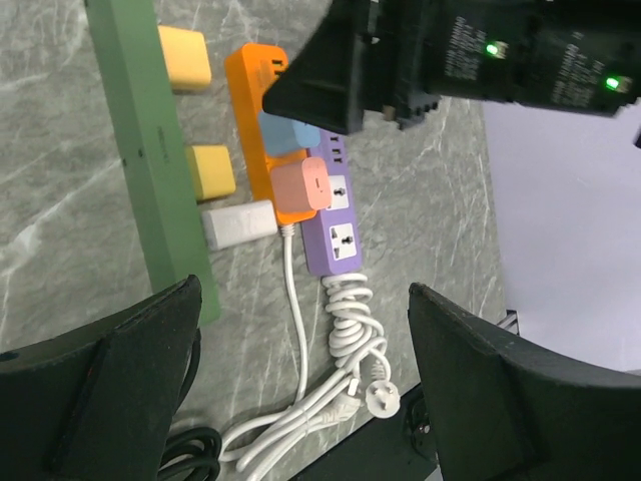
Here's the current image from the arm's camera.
From the end effector fingertips to the green strip at (123,27) it is 217 millimeters.
For the fingertips to be even with the white plug at (382,395), the arm must advance 46 millimeters.
Measured left/right from the fingertips, the white plug at (382,395) sits 66 millimeters to the right.
